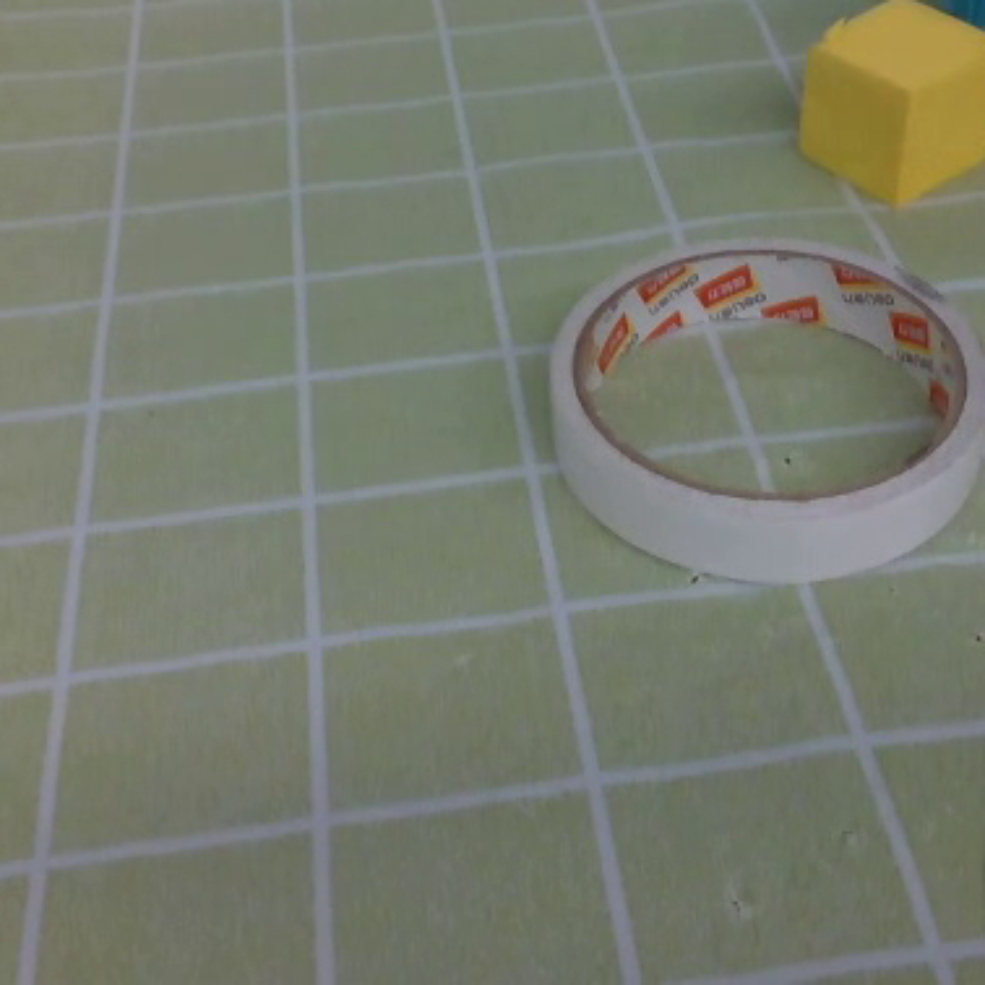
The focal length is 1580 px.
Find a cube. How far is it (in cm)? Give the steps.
Location: (900, 79)
Edges: (857, 185), (943, 13)
Apparent size = √((943 − 857)² + (185 − 13)²) = 192 px
Real size ≈ 5.3 cm
Depth = focal length × real size ÷ apparent size = 1580 × 5.3 ÷ 192 = 43.6 cm
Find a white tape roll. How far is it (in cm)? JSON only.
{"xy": [743, 535], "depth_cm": 32.9}
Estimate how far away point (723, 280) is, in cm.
39.9
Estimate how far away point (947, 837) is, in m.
0.285
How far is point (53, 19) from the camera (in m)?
0.559
